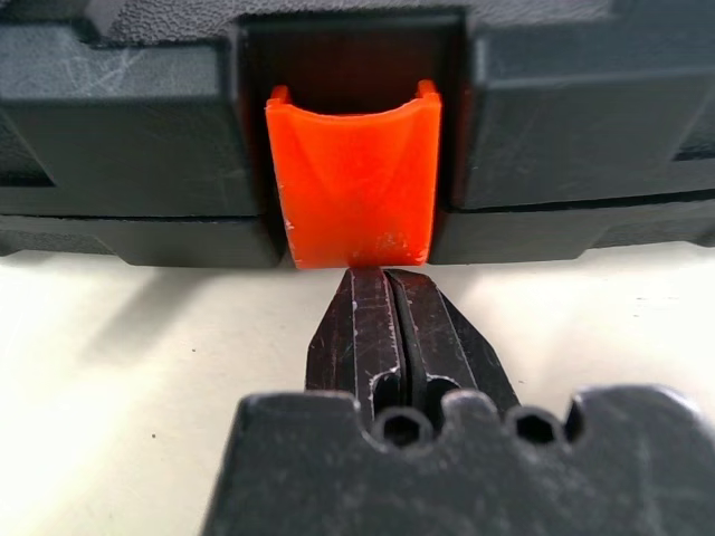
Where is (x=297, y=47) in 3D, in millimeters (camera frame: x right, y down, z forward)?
(-8, -30, 61)

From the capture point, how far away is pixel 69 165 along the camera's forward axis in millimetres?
69

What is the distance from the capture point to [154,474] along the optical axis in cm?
9.0

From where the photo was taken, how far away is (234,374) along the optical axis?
10.0cm

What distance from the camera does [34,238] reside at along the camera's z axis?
111 millimetres

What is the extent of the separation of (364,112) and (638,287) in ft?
0.257

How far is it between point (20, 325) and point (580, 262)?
14.0cm

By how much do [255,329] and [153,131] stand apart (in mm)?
54

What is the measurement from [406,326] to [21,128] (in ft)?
0.208

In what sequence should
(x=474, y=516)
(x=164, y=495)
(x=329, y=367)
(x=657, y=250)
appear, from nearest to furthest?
(x=474, y=516), (x=329, y=367), (x=164, y=495), (x=657, y=250)

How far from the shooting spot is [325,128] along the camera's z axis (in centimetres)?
6.3

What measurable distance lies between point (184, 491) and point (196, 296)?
0.146ft

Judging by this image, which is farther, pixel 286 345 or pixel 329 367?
pixel 286 345

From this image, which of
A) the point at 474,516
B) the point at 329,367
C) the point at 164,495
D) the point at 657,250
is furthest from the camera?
the point at 657,250

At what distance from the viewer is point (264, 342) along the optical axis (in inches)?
4.07

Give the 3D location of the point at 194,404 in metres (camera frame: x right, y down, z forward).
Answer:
(-0.035, 0.031, 0.098)

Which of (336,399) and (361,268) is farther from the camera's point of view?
(361,268)

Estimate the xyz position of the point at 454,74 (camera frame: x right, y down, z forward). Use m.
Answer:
(0.015, -0.028, 0.064)

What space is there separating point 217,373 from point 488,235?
0.221ft

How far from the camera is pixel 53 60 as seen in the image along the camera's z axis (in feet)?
0.198

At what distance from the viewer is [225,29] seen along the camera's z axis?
0.195 ft

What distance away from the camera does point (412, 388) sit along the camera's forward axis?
0.064m

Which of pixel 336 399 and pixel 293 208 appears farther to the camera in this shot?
pixel 293 208
